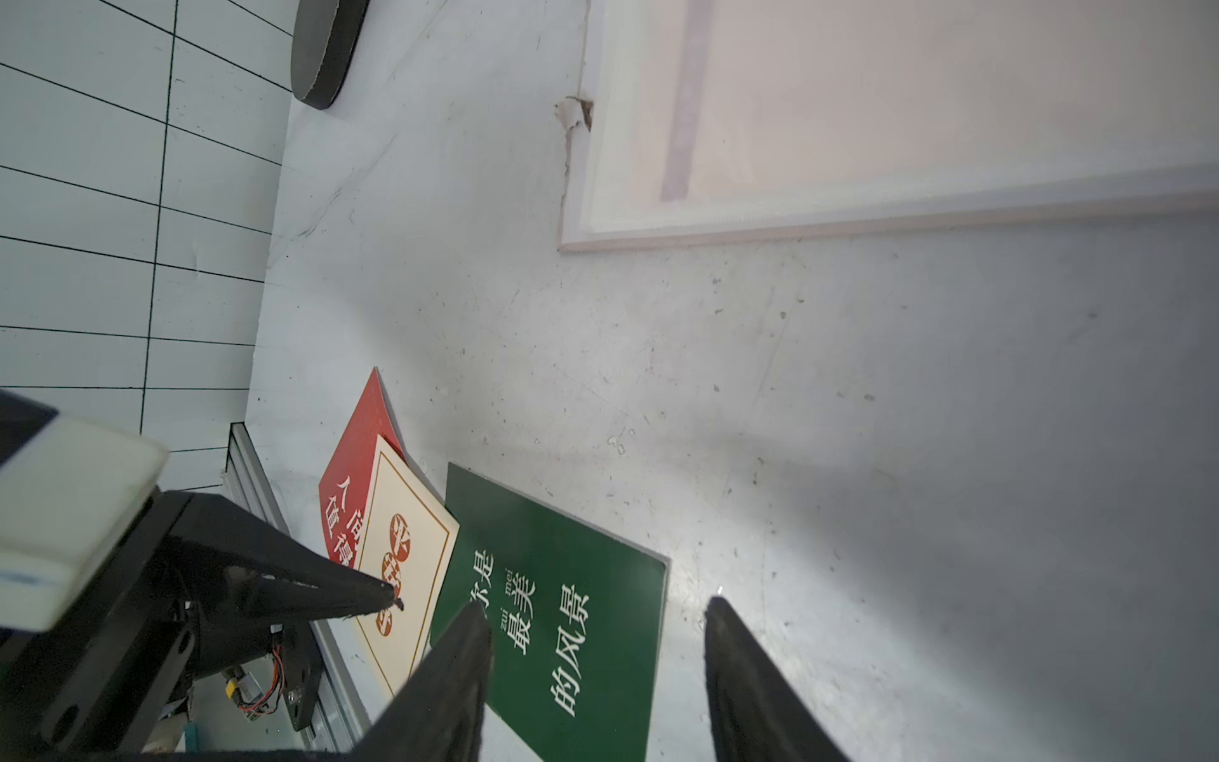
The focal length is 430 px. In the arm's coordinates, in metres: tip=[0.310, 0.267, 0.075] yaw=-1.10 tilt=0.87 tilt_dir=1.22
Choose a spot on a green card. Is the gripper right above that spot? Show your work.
Green card: at (569, 591)
Going straight down, the gripper lands at: (706, 567)
Offset right in the picture: about -0.062 m
Offset up in the picture: about -0.020 m
Picture right, in the arm's axes = (cos(yaw), sin(yaw)) = (cos(-1.10), sin(-1.10)) = (0.454, -0.891)
Picture up, in the arm's axes = (-sin(yaw), cos(yaw)) = (0.891, 0.454)
Move = offset right * picture right + offset up * picture up = -0.062 * (0.454, -0.891) + (-0.020) * (0.891, 0.454) = (-0.046, 0.046) m
Target = tip + move = (0.310, 0.267) + (-0.046, 0.046) = (0.264, 0.313) m
Distance to move = sqrt((-0.046)^2 + 0.046^2) = 0.065 m
Lined up (within 0.02 m)? 0.065 >= 0.02, so no
